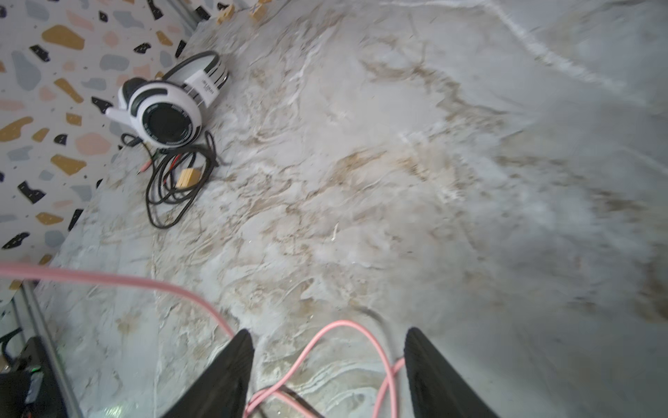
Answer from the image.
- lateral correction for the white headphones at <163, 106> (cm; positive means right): -24.4
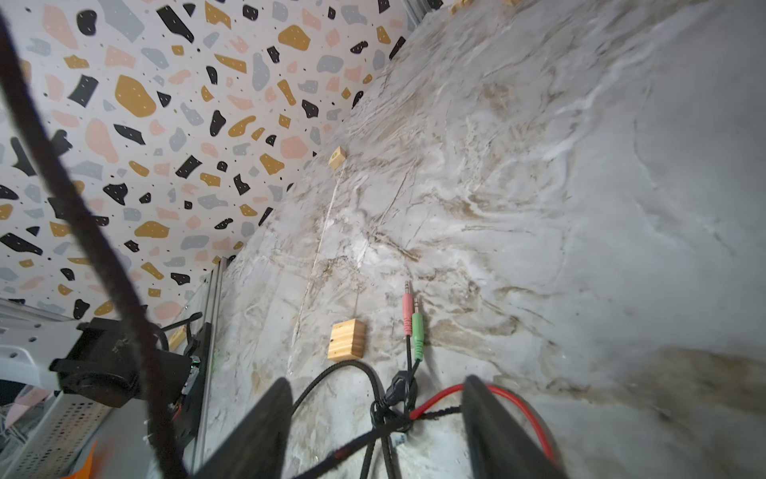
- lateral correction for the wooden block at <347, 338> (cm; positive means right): -2.4
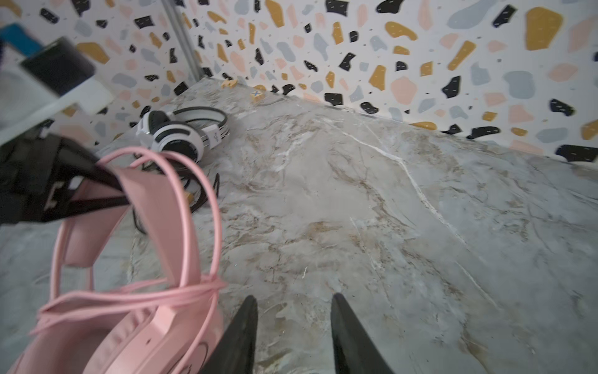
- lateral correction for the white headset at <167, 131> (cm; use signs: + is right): -24.1
